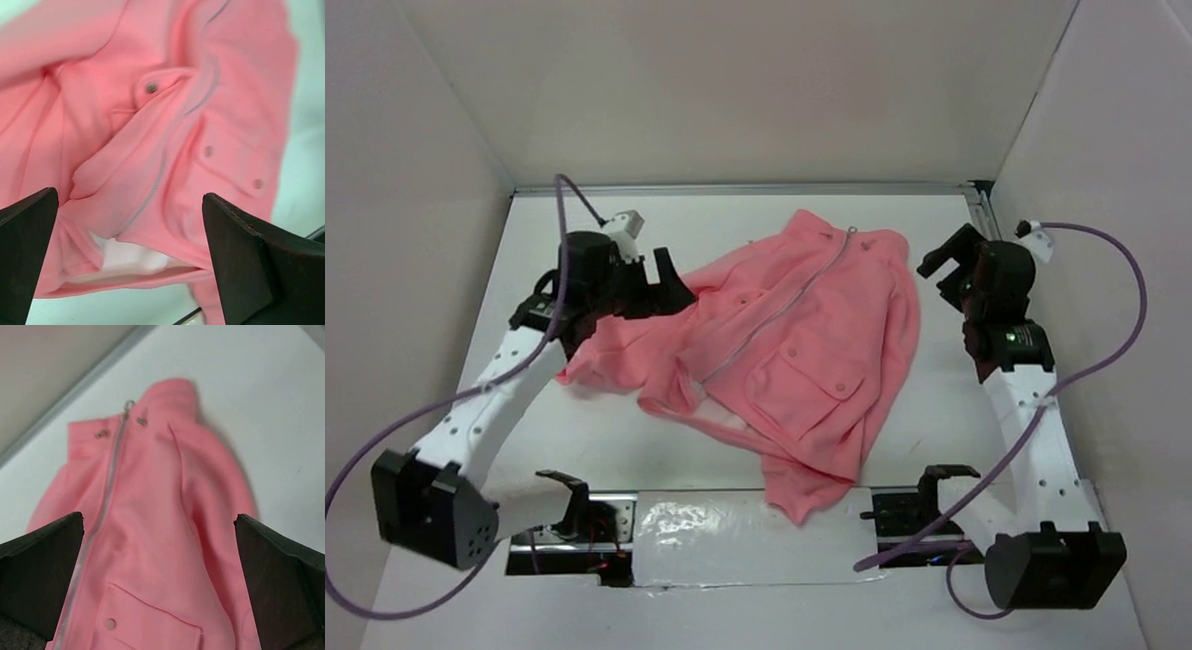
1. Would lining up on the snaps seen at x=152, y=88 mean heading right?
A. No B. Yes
B
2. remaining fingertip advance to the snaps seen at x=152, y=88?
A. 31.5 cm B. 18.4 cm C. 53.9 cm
B
